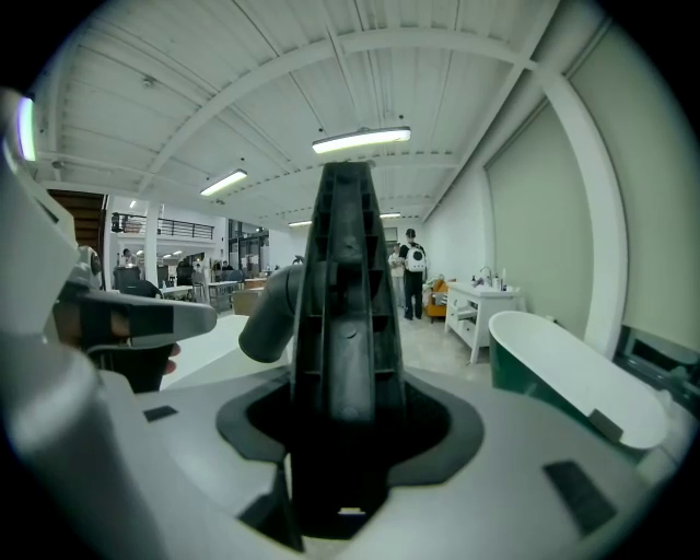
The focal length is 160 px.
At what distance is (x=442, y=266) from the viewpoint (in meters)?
3.95

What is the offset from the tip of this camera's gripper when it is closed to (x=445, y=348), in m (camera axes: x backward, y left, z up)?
(-1.764, -1.217, -0.799)

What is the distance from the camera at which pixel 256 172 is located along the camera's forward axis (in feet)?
8.09

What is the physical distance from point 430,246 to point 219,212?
6255 mm

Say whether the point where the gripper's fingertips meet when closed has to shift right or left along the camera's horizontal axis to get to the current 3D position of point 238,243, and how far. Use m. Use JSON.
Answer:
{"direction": "left", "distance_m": 3.446}

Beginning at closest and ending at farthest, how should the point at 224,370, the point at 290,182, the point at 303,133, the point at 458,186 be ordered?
the point at 224,370 → the point at 303,133 → the point at 458,186 → the point at 290,182

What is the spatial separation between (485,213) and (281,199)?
4.39 m

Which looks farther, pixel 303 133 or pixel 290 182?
pixel 290 182

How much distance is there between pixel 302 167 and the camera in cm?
259.5

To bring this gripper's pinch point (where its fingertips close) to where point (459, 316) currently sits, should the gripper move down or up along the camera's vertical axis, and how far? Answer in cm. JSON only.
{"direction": "down", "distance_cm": 30.1}

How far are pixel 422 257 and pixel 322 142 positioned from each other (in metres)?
2.54

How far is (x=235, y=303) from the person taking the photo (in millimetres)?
2130

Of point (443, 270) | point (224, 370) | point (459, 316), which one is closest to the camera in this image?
point (224, 370)

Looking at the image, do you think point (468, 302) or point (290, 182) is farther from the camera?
point (290, 182)

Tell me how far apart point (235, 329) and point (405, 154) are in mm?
3315

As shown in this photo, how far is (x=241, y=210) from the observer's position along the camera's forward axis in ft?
13.07

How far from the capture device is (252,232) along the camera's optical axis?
4.54m

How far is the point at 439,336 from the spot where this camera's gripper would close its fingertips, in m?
2.61

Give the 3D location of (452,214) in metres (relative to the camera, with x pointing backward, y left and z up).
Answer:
(-3.101, -2.178, 1.454)

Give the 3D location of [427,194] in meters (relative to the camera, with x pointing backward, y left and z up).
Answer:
(-3.852, -2.005, 2.336)

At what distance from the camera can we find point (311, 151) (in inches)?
84.56

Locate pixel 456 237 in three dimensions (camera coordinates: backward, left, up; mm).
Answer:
(-2967, -2137, 900)

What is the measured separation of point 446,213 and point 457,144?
1761 mm

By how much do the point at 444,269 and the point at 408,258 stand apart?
147.4 centimetres

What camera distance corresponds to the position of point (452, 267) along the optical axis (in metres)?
3.29

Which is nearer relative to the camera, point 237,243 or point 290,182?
point 290,182

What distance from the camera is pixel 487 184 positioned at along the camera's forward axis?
1.83 m
